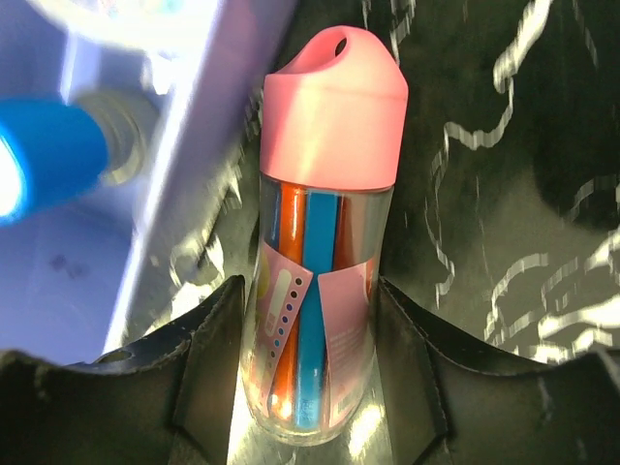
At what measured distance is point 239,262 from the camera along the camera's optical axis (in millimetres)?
163

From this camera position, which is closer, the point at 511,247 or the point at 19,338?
the point at 19,338

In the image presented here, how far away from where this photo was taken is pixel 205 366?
8.4 centimetres

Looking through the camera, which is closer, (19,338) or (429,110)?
(19,338)

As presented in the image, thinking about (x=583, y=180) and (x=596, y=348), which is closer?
(x=583, y=180)

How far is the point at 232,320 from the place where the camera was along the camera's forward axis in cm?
11.1

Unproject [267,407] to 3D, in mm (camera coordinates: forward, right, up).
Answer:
(126, -15, -57)

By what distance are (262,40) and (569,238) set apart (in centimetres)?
12.8

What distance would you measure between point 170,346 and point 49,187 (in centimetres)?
4.9

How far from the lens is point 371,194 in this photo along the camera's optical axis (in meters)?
0.110

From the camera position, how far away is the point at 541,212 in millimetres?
136

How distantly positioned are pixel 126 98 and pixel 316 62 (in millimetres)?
69

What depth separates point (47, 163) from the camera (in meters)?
0.088

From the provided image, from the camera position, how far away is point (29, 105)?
9.1 centimetres

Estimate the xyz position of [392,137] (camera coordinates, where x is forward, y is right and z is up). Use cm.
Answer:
(10.9, 2.3, 2.9)

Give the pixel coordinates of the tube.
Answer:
(325, 223)

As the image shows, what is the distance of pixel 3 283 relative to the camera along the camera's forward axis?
0.114 meters

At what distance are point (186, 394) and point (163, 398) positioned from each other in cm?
1.1
